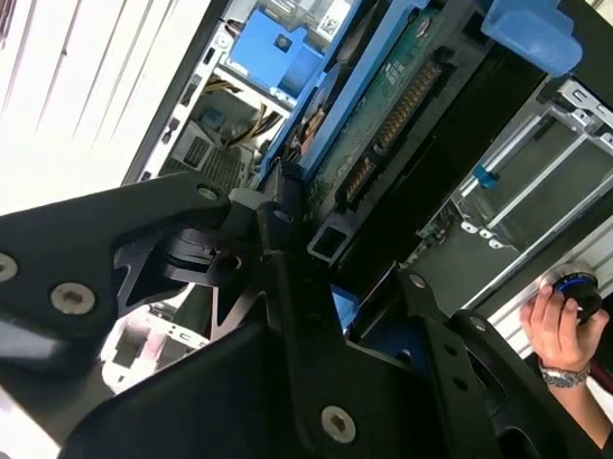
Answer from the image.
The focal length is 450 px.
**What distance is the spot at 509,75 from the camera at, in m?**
0.102 m

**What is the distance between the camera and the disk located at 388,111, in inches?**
4.4 in

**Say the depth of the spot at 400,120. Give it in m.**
0.111 m

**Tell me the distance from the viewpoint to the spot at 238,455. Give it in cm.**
6.1 cm

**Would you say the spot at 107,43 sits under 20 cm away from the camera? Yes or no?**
No

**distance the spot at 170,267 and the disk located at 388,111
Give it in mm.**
66 mm

